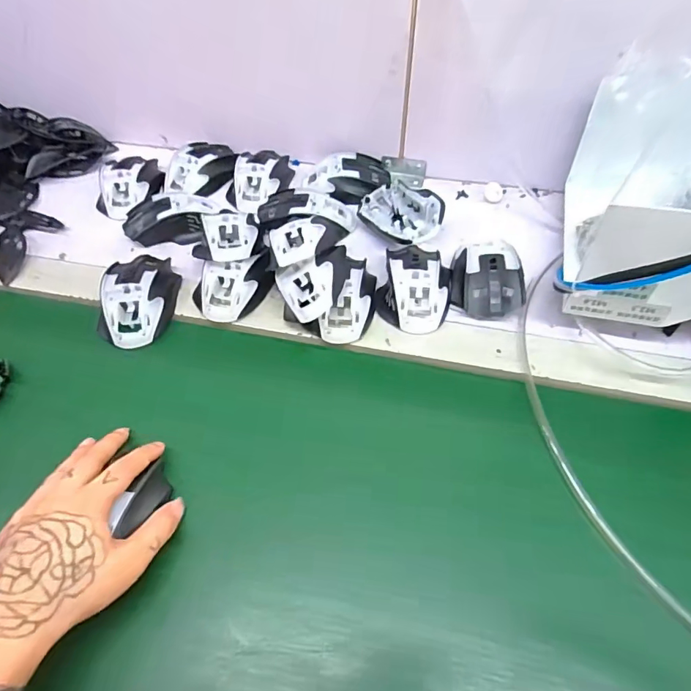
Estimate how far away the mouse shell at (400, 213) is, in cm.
52.7
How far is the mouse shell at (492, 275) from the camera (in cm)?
47.0
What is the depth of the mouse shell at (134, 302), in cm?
47.4
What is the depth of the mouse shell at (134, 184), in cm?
58.8
